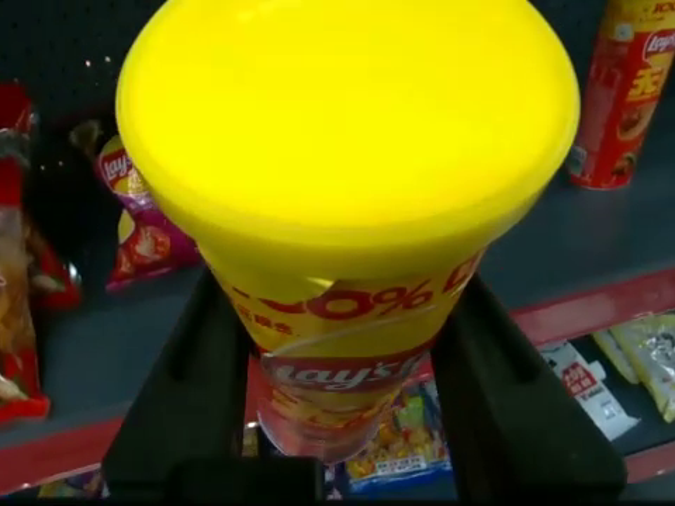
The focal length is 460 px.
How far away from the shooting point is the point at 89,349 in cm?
41.9

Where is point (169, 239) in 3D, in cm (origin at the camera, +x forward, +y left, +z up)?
(47.1, 17.8, 1.4)

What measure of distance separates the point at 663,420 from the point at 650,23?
600 millimetres

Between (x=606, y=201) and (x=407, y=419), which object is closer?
(x=606, y=201)

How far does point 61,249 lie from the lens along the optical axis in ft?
1.674

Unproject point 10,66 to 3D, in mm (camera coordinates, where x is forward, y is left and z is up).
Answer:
(459, 348, 199)

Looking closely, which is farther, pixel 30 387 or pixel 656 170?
pixel 656 170

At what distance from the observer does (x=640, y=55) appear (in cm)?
47.2

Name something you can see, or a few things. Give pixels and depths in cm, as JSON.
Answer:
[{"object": "red can", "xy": [622, 106], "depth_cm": 50.1}]

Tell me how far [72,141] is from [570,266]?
1.706ft

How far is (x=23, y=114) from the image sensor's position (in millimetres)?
472

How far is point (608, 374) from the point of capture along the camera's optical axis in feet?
2.606

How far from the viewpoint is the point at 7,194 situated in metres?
0.430

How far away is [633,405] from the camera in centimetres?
76.7

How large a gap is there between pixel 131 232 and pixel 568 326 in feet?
1.407

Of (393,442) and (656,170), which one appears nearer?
(656,170)

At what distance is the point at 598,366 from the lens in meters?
0.783

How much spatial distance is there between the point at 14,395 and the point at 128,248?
178 millimetres
